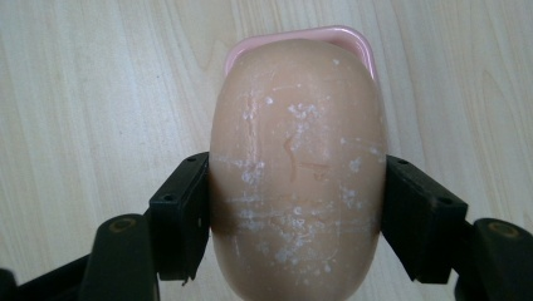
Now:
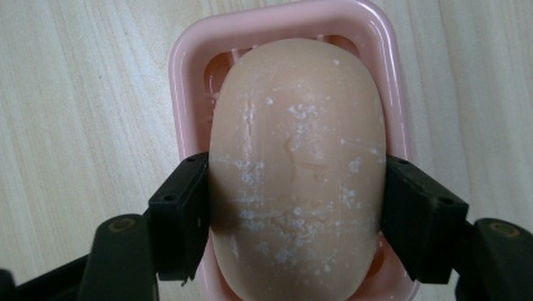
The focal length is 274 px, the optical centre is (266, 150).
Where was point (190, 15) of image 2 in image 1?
[228, 35]
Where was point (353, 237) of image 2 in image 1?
moved
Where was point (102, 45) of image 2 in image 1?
[160, 54]
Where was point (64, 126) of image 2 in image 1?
[127, 112]
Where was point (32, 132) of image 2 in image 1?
[101, 117]
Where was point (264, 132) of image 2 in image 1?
moved
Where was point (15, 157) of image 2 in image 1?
[86, 136]
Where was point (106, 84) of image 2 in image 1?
[162, 82]
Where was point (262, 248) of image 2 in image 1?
moved
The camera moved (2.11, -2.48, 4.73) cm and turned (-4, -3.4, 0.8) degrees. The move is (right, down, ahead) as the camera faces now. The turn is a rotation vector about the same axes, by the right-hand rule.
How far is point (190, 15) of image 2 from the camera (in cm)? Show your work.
In image 1: (228, 35)
Lens distortion: small
Without the rotation = (228, 35) rotated by (4, 3.4, -0.8) degrees = (242, 13)
Parallax in x = 242 − 190 = 52 px
Pixels from centre = 242 − 266 = -24 px
Depth = (focal length × move right − pixels from centre × move ahead) / parallax = (274 × 2.11 − (-24) × 4.73) / 52 = (578.14 − (-113.52)) / 52 = 691.66 / 52 = 13.3 cm
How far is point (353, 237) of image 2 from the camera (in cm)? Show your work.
In image 1: it moved, so can't triangulate
Depth ≈ 7.2 cm
